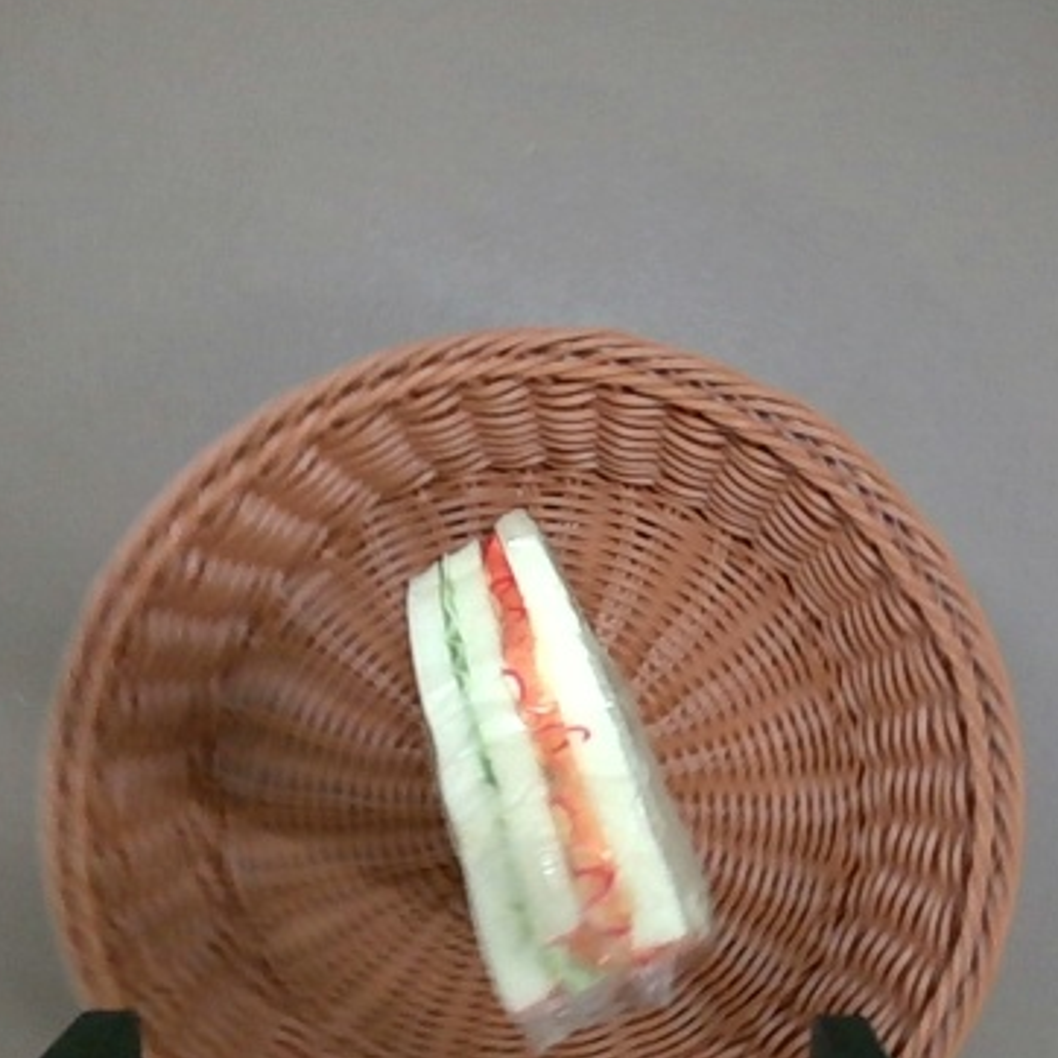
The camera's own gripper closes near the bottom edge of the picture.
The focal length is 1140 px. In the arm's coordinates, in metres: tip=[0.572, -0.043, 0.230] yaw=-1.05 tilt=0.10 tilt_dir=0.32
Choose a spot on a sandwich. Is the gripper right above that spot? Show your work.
Sandwich: pixel (547, 787)
Spot straight below the gripper: (507, 855)
Offset right in the image ≈ 0.010 m
Offset up in the image ≈ 0.015 m
Image right, in the arm's axes = (cos(yaw), sin(yaw)) = (cos(-1.05), sin(-1.05)) = (0.498, -0.867)
Image up, in the arm's axes = (-sin(yaw), cos(yaw)) = (0.867, 0.498)
Move = offset right × image right + offset up × image up = 0.010 × (0.498, -0.867) + 0.015 × (0.867, 0.498) = (0.018, -0.001) m
New position = tip + move = (0.572, -0.043) + (0.018, -0.001) = (0.590, -0.044) m
Distance to move = √(0.018² + (-0.001)²) = 0.018 m
Lined up (within 0.02 m)? 0.018 < 0.02, so yes
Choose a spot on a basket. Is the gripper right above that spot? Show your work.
Basket: pixel (214, 922)
Spot straight below the gripper: (507, 855)
Offset right in the image ≈ -0.101 m
Offset up in the image ≈ -0.043 m
Image right, in the arm's axes = (cos(yaw), sin(yaw)) = (cos(-1.05), sin(-1.05)) = (0.498, -0.867)
Image up, in the arm's axes = (-sin(yaw), cos(yaw)) = (0.867, 0.498)
Move = offset right × image right + offset up × image up = -0.101 × (0.498, -0.867) + (-0.043) × (0.867, 0.498) = (-0.088, 0.066) m
New position = tip + move = (0.572, -0.043) + (-0.088, 0.066) = (0.484, 0.023) m
Distance to move = √((-0.088)² + 0.066²) = 0.110 m
Lined up (within 0.02 m)? 0.110 ≥ 0.02, so no
